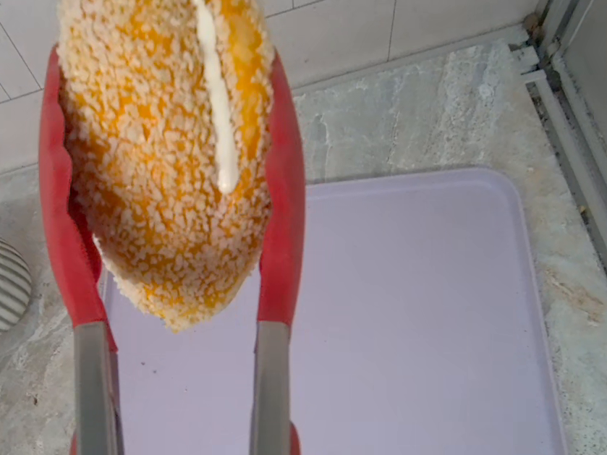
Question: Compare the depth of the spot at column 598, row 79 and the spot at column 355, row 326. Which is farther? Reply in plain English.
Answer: The spot at column 598, row 79 is the farther one.

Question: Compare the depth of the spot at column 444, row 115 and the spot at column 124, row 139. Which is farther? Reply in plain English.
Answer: The spot at column 444, row 115 is the farther one.

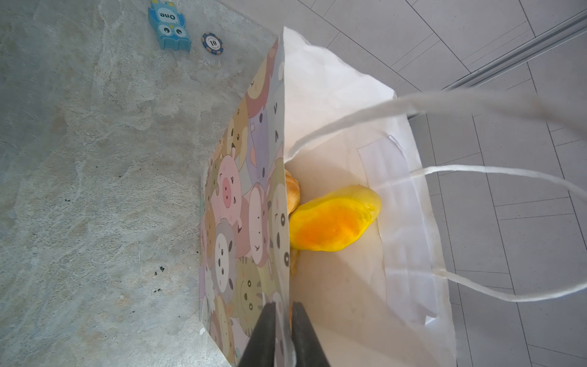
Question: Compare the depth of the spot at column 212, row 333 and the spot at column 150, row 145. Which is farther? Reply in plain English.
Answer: The spot at column 150, row 145 is the farther one.

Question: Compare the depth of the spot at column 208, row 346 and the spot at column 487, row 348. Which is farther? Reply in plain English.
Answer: The spot at column 487, row 348 is the farther one.

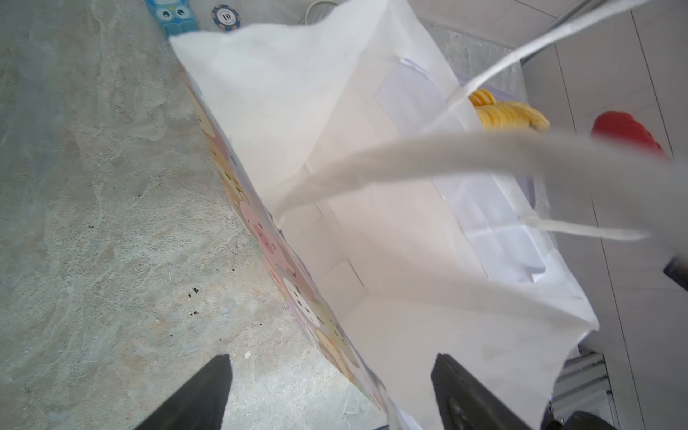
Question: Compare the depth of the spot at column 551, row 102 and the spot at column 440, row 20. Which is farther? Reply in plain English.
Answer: The spot at column 551, row 102 is the farther one.

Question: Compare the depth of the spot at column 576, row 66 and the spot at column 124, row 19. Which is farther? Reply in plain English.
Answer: The spot at column 576, row 66 is the farther one.

